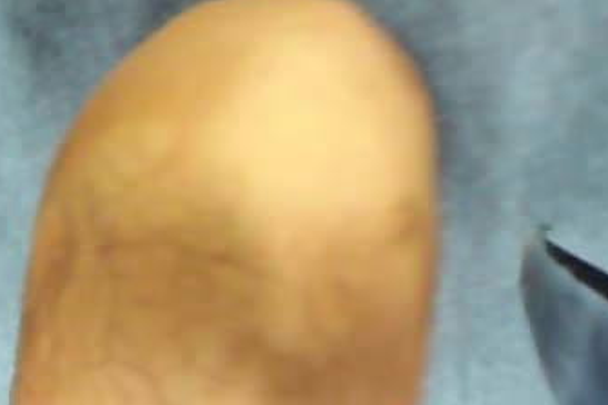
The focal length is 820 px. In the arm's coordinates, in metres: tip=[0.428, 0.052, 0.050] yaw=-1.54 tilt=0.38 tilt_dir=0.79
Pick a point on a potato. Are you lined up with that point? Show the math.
Potato: pixel (231, 247)
Going straight down, the gripper lands at: (260, 294)
Offset right in the image: about 0.003 m
Offset up in the image: about 0.015 m
Image right, in the arm's axes = (cos(yaw), sin(yaw)) = (cos(-1.54), sin(-1.54)) = (0.031, -1.000)
Image up, in the arm's axes = (-sin(yaw), cos(yaw)) = (1.000, 0.031)
Move = offset right * image right + offset up * image up = 0.003 * (0.031, -1.000) + 0.015 * (1.000, 0.031) = (0.015, -0.003) m
Goal = tip + move = (0.428, 0.052) + (0.015, -0.003) = (0.443, 0.049) m
Length of the move = sqrt(0.015^2 + (-0.003)^2) = 0.015 m
Lined up (within 0.02 m)? 0.015 < 0.02, so yes
